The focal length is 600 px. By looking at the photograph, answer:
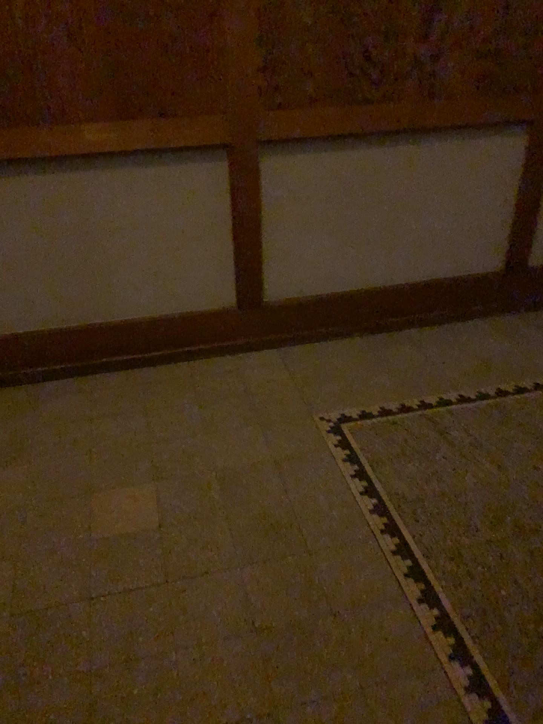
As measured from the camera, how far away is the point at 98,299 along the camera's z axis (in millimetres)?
2416

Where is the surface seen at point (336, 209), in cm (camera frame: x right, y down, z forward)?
(27, -59, 246)

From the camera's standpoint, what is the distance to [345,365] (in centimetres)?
255

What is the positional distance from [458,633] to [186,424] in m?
1.15

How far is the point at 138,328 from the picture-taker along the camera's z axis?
8.23ft

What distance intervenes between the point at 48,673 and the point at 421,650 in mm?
883

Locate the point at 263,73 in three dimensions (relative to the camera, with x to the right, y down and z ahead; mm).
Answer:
(-25, -981, 2105)

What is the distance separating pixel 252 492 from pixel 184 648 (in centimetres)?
55

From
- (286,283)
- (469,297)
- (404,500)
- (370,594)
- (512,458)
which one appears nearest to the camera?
(370,594)

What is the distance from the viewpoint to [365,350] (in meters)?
2.65

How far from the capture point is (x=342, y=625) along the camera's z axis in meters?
1.50

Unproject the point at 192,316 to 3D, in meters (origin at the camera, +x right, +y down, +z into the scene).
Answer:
(-0.33, -0.16, 2.55)

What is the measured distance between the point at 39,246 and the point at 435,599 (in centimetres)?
180

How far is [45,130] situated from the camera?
80.1 inches

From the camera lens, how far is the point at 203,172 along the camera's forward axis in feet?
7.40

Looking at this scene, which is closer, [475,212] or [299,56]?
[299,56]

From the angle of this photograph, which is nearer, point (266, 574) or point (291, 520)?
point (266, 574)

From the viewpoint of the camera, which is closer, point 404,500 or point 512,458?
point 404,500

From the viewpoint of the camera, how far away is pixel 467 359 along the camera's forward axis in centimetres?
258

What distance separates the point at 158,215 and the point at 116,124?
360mm

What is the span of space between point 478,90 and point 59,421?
203 cm

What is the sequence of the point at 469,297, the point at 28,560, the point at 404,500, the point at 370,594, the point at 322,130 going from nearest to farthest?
the point at 370,594 < the point at 28,560 < the point at 404,500 < the point at 322,130 < the point at 469,297

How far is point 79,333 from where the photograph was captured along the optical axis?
2.45 metres
